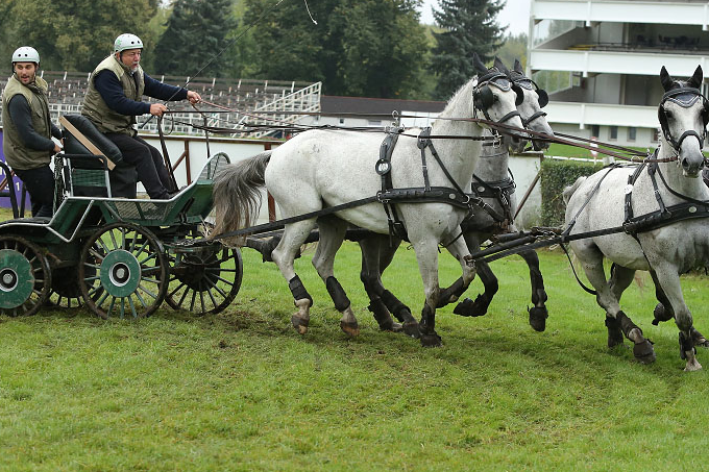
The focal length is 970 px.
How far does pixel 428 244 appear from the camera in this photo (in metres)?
8.35

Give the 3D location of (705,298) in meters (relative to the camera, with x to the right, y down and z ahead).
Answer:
(4.50, 0.80, 12.29)

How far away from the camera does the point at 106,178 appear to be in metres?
8.92

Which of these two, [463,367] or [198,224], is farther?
[198,224]

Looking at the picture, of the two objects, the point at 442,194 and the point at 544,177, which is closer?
the point at 442,194

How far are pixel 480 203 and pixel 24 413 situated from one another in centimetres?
414

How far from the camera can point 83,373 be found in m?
7.28

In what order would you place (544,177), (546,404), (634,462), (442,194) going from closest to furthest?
(634,462) < (546,404) < (442,194) < (544,177)

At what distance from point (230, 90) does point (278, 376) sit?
3898 centimetres

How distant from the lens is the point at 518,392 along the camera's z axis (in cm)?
721

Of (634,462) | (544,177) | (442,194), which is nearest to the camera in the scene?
(634,462)

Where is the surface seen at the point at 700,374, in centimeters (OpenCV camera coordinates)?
(280, 113, 778)

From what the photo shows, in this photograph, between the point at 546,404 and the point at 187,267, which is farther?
the point at 187,267

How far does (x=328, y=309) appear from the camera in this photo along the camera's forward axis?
35.0 feet

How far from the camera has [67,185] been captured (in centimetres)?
903

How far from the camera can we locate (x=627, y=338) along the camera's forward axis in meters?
8.85

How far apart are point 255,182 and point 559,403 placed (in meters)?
3.90

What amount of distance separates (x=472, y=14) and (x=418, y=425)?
169 ft

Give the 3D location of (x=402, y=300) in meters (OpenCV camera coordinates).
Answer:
(0.57, 0.76, 11.38)

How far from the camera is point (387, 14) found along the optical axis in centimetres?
5152

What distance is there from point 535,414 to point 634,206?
2097 millimetres

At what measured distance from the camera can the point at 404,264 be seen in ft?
48.6

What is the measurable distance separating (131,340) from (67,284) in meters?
1.40
